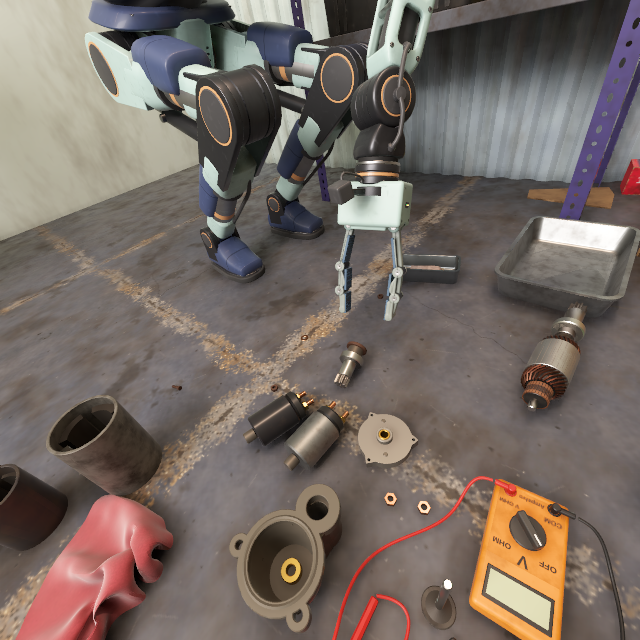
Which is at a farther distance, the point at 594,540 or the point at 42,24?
the point at 42,24

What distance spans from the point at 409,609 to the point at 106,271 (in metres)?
1.132

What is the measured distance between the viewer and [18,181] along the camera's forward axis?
1.445 meters

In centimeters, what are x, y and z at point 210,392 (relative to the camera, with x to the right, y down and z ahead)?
(-19.3, 12.7, 56.0)

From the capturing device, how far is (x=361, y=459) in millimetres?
427

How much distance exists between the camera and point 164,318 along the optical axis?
0.760 m

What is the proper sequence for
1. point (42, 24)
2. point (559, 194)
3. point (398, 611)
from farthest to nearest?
point (42, 24)
point (559, 194)
point (398, 611)

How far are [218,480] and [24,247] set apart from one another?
1.511 m

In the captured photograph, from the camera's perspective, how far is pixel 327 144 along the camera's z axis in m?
0.757

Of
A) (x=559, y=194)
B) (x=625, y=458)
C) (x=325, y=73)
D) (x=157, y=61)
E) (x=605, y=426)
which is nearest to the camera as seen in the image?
(x=625, y=458)

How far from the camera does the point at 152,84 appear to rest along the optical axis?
56.3 centimetres

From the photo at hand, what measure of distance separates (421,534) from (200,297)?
68.0 cm

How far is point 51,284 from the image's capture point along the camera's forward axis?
3.319 ft

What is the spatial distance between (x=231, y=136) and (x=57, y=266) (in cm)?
101.7

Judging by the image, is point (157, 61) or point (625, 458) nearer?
point (625, 458)

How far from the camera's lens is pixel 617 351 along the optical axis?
1.600ft

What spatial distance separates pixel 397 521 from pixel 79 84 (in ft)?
6.978

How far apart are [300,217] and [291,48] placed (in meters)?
0.386

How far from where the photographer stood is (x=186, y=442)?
19.36 inches

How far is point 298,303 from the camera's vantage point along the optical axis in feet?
2.352

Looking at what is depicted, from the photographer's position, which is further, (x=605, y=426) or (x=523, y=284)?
(x=523, y=284)

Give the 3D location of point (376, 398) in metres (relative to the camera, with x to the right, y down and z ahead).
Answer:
(0.088, 0.122, 0.495)

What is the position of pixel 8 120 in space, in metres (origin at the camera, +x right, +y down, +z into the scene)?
(-1.332, -0.853, 1.363)
